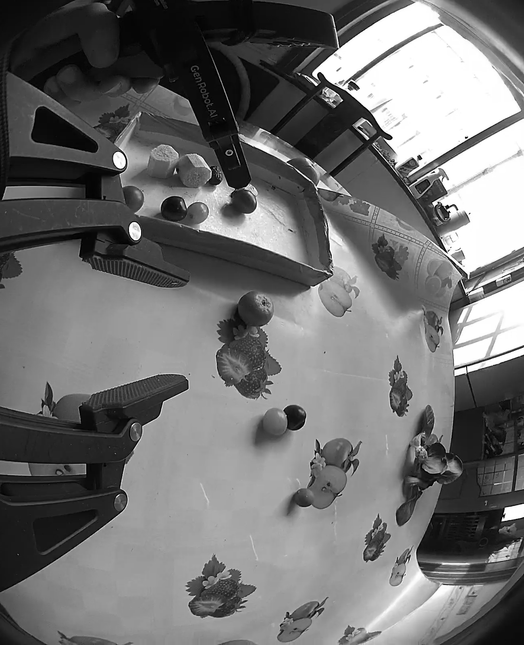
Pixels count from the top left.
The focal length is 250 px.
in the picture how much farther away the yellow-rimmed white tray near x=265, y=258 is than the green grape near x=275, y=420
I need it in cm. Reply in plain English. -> From the viewpoint, the yellow-rimmed white tray near x=265, y=258 is farther than the green grape near x=275, y=420 by approximately 4 cm.
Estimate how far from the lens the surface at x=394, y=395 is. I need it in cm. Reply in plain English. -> The range from the camera to the surface at x=394, y=395 is 32 cm.
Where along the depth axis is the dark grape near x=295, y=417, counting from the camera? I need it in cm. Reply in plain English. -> The distance from the camera to the dark grape near x=295, y=417 is 23 cm.
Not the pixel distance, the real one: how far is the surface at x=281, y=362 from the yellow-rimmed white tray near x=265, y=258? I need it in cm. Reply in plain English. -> The segment joining the surface at x=281, y=362 and the yellow-rimmed white tray near x=265, y=258 has a length of 11 cm.
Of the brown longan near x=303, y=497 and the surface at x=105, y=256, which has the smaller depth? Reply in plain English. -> Depth-wise, of the brown longan near x=303, y=497 and the surface at x=105, y=256, the nearer is the surface at x=105, y=256.
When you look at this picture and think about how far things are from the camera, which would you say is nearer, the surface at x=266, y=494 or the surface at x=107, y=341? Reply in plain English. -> For the surface at x=266, y=494 versus the surface at x=107, y=341, closer to the camera is the surface at x=107, y=341.
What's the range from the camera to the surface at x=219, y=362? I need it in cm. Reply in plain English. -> From where the picture was taken, the surface at x=219, y=362 is about 22 cm away.
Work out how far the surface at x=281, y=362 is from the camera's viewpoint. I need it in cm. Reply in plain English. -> The surface at x=281, y=362 appears at a camera distance of 26 cm.
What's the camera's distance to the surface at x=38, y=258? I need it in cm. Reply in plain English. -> Measured from the camera, the surface at x=38, y=258 is 15 cm away.
